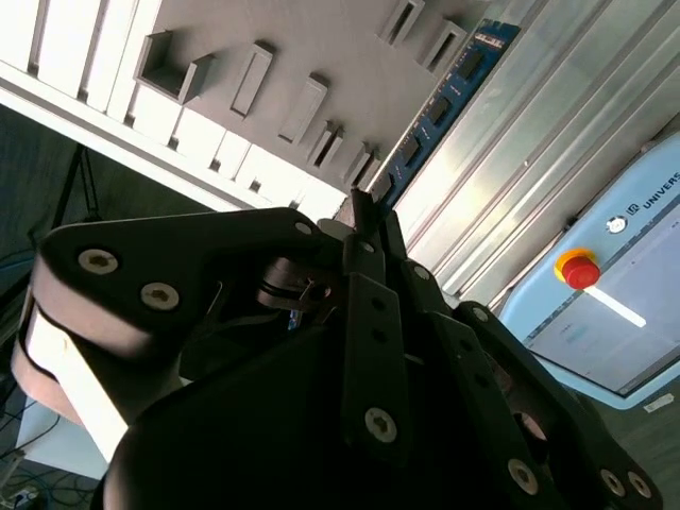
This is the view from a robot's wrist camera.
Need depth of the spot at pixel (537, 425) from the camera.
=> 0.10 metres
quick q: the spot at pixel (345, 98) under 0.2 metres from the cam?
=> No
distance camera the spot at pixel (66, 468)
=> 1.85 metres
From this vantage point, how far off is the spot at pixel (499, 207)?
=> 0.39 metres
